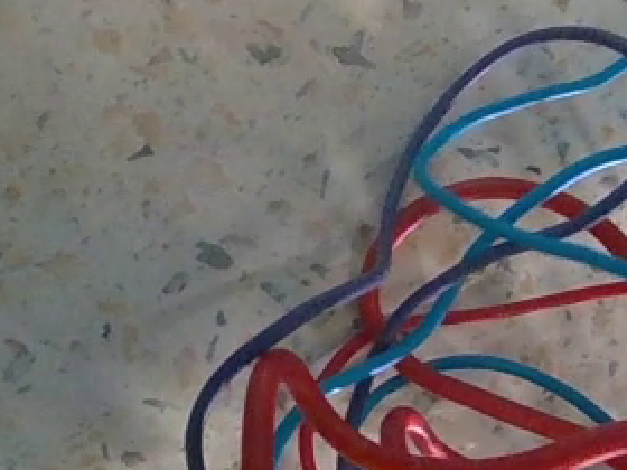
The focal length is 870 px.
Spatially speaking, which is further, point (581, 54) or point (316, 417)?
point (581, 54)

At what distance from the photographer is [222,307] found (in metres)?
0.112

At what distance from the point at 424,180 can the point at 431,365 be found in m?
0.026

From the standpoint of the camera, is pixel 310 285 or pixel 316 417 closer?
pixel 316 417

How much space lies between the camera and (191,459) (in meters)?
0.111

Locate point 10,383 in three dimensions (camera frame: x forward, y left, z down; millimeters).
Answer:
(103, 37, 18)

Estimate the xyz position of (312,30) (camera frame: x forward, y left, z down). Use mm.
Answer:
(111, 0, -26)

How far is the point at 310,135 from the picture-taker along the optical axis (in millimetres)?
113

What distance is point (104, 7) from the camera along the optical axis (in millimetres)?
101

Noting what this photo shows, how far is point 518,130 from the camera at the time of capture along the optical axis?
0.125 m

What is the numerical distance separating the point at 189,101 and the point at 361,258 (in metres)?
0.032

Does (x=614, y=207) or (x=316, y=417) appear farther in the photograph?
(x=614, y=207)

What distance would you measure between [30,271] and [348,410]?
46 mm

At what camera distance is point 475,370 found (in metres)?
0.128

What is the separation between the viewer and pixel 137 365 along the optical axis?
0.109 metres

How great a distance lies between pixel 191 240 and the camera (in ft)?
0.358

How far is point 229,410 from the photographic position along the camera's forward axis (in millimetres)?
115

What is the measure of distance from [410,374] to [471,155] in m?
0.031

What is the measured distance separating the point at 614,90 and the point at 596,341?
3.8cm

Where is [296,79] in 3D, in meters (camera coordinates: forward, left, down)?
(0.111, 0.002, -0.020)
